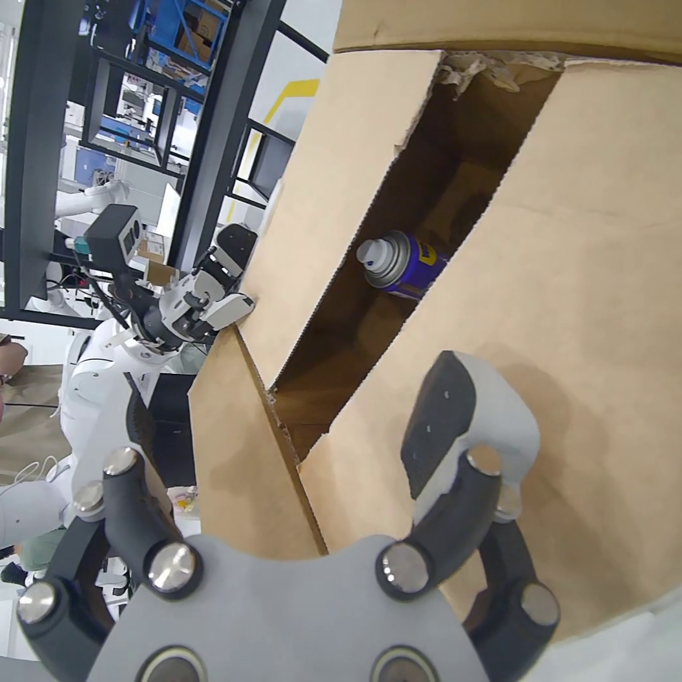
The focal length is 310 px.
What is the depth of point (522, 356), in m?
0.101
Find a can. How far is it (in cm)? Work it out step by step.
Location: (400, 264)
Edges: (384, 292), (412, 236)
Span in the image = √((412 - 384)² + (292 - 236)²) = 63 px
Real span ≈ 4.4 cm
Distance = focal length · real span / span in the image = 310 · 4.4 / 63 = 21.7 cm
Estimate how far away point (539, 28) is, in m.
0.097
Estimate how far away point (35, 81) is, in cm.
41.4
